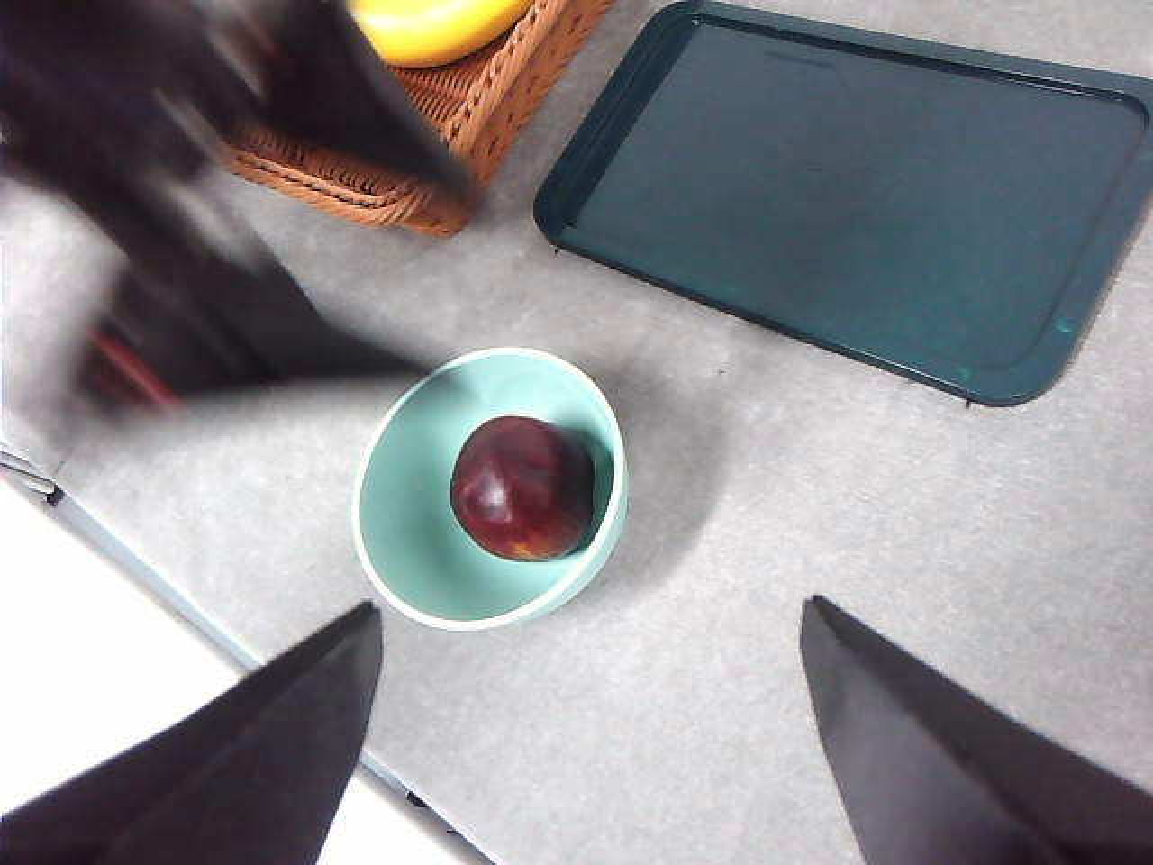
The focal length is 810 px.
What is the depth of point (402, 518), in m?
0.34
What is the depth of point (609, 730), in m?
0.33
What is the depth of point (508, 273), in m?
0.43
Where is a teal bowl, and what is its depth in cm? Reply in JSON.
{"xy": [426, 566], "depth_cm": 33.6}
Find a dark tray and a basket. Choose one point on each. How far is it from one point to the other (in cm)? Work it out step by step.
Dark tray: pixel (910, 206), depth ≈ 36.7 cm
Basket: pixel (478, 100), depth ≈ 39.8 cm
Difference across the image ≈ 20.8 cm
Depth difference = 39.8 - 36.7 = 3.1 cm
Total distance = √(difference across the image² + depth difference²) = √(20.8² + 3.1²) = 21.0 cm
